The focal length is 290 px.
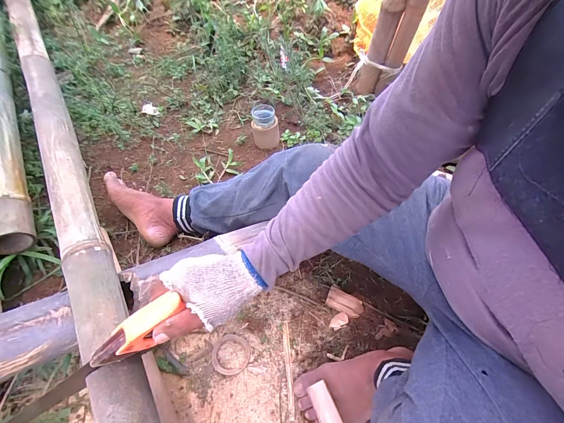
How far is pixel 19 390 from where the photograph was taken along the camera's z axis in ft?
1.666

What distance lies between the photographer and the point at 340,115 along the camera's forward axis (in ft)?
2.909

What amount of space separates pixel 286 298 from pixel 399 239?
0.889 feet

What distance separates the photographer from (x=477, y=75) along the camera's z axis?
21.4 centimetres

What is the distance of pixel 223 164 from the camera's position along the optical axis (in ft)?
2.765

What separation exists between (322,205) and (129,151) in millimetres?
754

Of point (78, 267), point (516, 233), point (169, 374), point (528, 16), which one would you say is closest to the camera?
point (528, 16)

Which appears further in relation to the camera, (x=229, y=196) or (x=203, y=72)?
(x=203, y=72)

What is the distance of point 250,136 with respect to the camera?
2.992 ft

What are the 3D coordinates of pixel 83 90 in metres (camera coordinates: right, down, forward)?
(-0.680, -0.414, 0.979)

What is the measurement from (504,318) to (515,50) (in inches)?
7.57

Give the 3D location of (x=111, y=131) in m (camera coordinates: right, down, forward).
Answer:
(-0.531, -0.249, 0.892)

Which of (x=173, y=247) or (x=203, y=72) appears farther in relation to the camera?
(x=203, y=72)

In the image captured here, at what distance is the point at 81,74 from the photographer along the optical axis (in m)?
1.035

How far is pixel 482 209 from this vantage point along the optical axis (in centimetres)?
23.2

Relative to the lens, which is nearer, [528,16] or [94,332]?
[528,16]

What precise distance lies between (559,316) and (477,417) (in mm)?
92

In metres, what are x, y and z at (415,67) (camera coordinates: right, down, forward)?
(0.120, -0.130, 0.257)

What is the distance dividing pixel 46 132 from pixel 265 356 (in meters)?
0.621

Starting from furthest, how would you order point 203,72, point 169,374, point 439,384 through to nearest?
point 203,72
point 169,374
point 439,384

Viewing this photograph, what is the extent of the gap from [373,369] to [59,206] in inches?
23.14

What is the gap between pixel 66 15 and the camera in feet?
4.064

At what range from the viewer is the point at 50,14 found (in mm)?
1261
